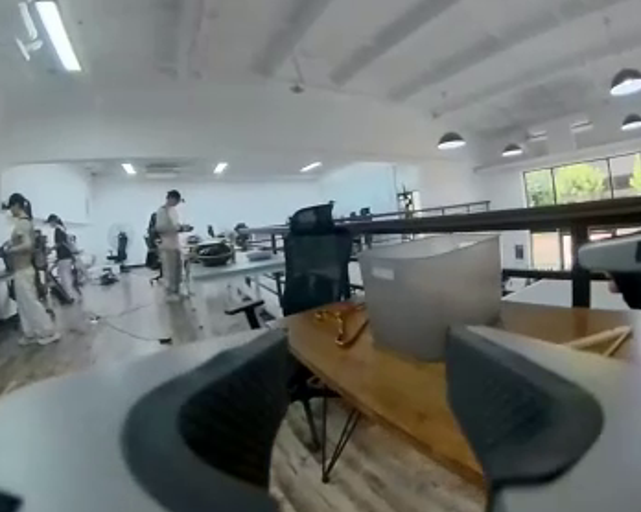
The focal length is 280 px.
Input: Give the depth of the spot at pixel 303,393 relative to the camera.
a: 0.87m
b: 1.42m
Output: b
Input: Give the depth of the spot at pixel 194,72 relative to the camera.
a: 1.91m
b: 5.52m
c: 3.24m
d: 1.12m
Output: c
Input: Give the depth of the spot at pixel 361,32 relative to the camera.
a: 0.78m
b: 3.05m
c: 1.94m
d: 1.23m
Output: b
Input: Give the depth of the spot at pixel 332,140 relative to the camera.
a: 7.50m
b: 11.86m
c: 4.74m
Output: c
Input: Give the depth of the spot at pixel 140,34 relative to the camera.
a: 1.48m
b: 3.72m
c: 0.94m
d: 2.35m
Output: d
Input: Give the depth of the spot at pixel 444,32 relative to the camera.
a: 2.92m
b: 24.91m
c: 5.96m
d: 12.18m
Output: a
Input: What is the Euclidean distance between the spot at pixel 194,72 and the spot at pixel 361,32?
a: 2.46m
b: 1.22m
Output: a
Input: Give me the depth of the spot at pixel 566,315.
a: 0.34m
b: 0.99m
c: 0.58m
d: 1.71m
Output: c
